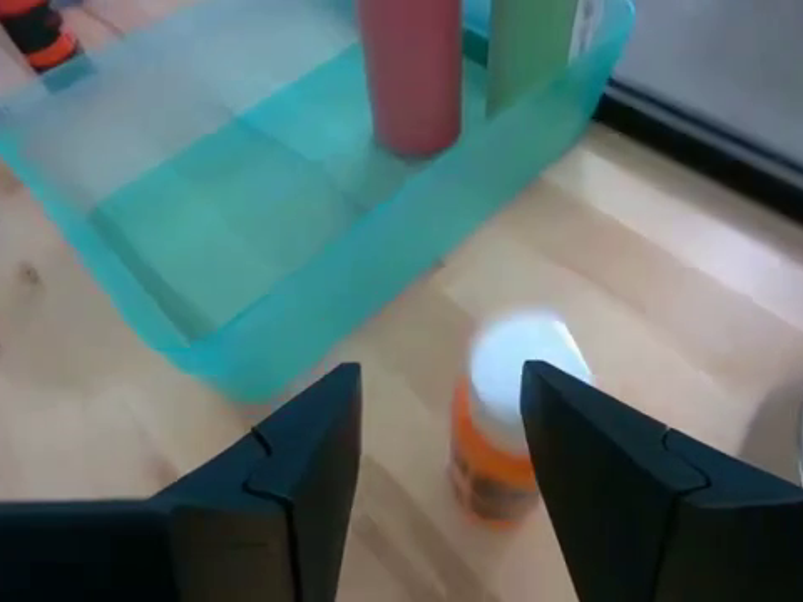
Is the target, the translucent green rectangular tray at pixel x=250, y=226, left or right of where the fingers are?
left
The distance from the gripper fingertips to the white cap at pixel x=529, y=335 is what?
1 in
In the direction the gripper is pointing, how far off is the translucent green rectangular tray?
7 in
